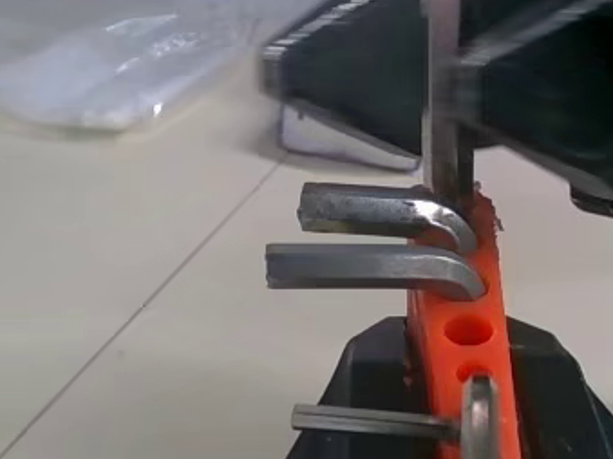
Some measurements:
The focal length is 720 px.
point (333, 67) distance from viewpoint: 3.1 inches.
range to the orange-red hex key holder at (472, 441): 2.4 inches.
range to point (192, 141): 17.9 inches.
